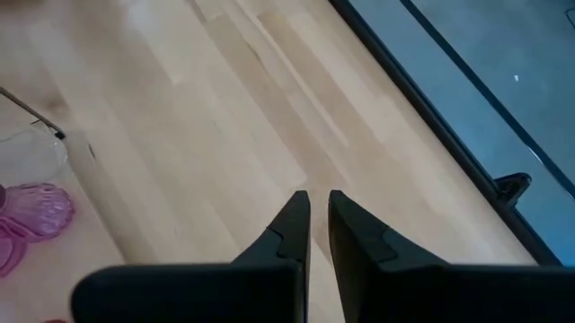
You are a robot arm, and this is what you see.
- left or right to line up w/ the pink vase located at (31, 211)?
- Left, as far as I can tell.
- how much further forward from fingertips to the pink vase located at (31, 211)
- It's 133 mm.
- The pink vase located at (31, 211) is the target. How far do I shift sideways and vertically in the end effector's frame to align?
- It's 242 mm to the left and 80 mm down in the gripper's frame.
